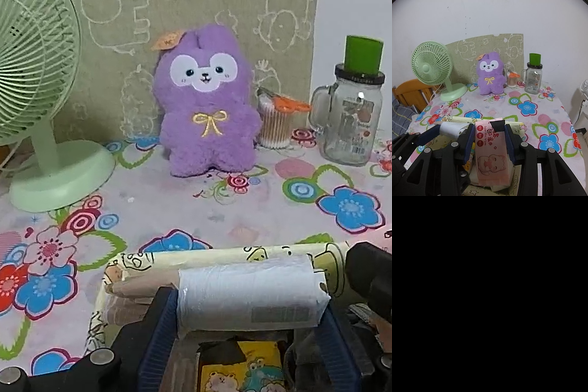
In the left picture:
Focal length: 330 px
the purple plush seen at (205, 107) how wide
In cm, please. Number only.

12.5

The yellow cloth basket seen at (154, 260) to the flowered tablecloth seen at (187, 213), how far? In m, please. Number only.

0.191

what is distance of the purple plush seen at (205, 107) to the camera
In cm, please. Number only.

39.3

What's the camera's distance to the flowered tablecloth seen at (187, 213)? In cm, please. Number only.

36.9

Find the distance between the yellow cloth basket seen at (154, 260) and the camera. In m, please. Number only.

0.180

